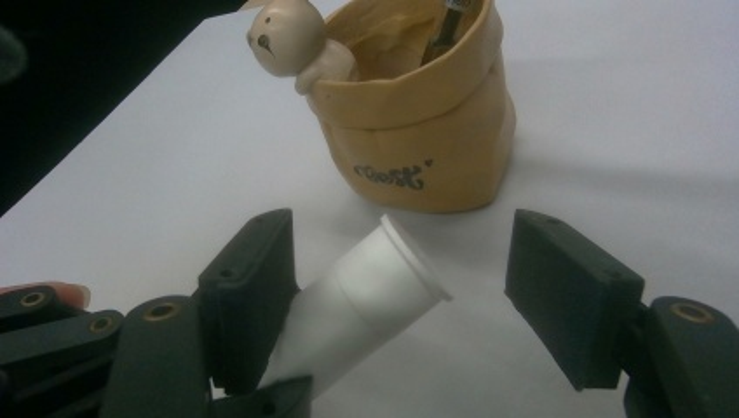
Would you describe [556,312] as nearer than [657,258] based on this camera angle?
Yes

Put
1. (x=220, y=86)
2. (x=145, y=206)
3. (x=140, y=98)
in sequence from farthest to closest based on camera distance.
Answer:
(x=140, y=98) > (x=220, y=86) > (x=145, y=206)

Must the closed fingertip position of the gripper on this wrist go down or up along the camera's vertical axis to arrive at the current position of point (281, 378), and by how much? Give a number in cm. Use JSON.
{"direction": "down", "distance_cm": 2.5}

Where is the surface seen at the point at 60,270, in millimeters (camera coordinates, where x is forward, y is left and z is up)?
(290, 238, -47)

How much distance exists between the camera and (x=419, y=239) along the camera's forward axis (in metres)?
0.173

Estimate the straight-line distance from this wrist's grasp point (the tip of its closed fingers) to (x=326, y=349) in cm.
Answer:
4.5

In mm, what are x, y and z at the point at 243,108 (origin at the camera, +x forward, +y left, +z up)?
(327, 108, 88)

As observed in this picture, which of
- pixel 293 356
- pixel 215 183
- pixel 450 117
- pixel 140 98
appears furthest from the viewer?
pixel 140 98

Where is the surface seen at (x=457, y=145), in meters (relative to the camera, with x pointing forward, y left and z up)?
(0.137, -0.032, 0.024)

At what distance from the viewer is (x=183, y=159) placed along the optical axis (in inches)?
12.47

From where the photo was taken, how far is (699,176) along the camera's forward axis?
13.9 cm

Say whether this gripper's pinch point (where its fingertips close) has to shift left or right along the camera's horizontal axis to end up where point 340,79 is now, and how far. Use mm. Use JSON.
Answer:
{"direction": "left", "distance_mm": 19}

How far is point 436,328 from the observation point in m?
0.146

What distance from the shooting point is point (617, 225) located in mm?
140

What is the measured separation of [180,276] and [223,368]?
0.183 metres

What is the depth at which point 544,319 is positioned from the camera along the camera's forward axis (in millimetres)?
85

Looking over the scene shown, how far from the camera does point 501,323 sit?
0.137 meters

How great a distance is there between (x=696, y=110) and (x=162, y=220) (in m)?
0.311

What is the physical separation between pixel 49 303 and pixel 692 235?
0.649ft

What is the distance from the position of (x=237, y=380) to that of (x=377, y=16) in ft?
0.504

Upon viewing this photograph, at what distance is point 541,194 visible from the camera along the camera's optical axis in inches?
6.35

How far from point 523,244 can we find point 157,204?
0.919 ft

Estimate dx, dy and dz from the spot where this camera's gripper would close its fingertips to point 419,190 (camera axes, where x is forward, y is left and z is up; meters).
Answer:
(0.045, -0.012, 0.016)

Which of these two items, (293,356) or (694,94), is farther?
(694,94)

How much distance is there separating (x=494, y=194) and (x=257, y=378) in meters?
0.125

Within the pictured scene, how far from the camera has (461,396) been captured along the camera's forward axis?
0.129 metres

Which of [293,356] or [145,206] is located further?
[145,206]
